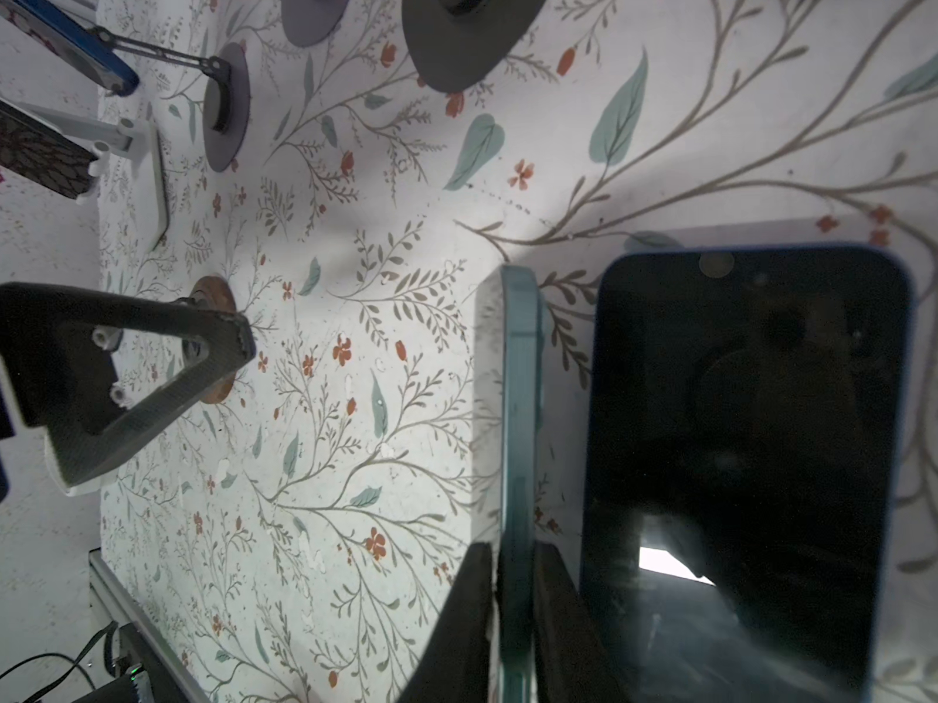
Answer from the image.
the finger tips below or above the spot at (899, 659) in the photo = above
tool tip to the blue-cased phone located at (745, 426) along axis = 0.8 inches
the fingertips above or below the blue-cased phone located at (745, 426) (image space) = below
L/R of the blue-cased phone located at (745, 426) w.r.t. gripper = right
